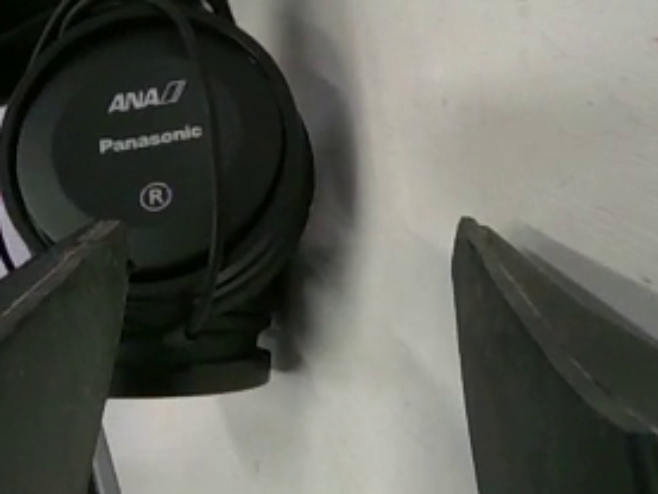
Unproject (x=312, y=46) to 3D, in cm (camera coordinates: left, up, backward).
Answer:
(0.4, 5.0, -22.9)

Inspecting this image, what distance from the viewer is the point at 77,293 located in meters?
0.125

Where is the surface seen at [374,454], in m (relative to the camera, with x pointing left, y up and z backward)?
(-0.009, -0.043, -0.200)

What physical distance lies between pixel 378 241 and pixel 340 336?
30 millimetres

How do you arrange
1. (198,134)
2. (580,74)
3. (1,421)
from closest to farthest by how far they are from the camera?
(1,421) < (580,74) < (198,134)

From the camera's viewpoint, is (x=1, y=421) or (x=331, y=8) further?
(x=331, y=8)

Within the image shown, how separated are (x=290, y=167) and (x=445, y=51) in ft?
0.156

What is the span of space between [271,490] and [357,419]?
6.4cm

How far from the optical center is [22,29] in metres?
0.307

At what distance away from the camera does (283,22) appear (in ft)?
0.816

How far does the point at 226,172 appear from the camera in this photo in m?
0.198

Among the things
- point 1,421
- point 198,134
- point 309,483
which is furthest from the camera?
point 309,483

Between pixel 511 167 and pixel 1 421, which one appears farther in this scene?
pixel 511 167

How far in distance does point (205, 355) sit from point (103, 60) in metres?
0.072

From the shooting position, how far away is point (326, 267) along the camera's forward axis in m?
0.222

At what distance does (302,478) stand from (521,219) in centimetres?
11.6

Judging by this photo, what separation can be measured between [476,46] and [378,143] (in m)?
0.041

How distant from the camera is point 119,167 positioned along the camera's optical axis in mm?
201

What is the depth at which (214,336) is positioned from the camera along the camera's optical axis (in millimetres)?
219

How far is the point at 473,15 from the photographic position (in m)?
0.159

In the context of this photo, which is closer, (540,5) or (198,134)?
(540,5)

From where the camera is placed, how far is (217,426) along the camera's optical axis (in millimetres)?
311

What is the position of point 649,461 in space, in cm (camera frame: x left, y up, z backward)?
(-2.3, -1.5, -6.7)
